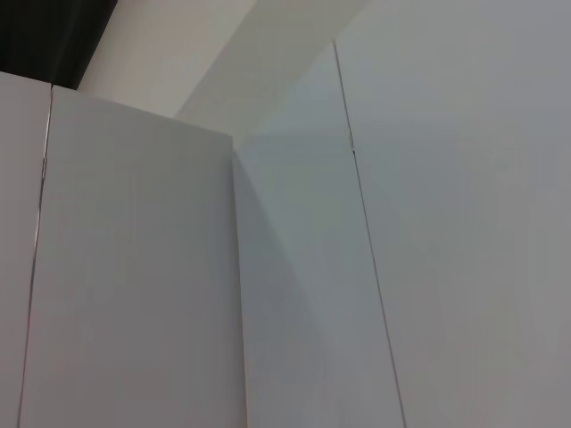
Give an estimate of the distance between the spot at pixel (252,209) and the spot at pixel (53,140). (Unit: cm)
approx. 37.0 centimetres
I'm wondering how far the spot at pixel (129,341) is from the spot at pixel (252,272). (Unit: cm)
approx. 25.5 centimetres
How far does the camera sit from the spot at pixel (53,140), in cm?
approx. 91.4 centimetres
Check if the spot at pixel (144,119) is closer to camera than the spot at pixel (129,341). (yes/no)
no
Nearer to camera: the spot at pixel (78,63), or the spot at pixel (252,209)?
the spot at pixel (252,209)
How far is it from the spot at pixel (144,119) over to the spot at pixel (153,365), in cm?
approx. 45.7 centimetres
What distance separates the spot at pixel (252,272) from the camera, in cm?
approx. 102.9 centimetres
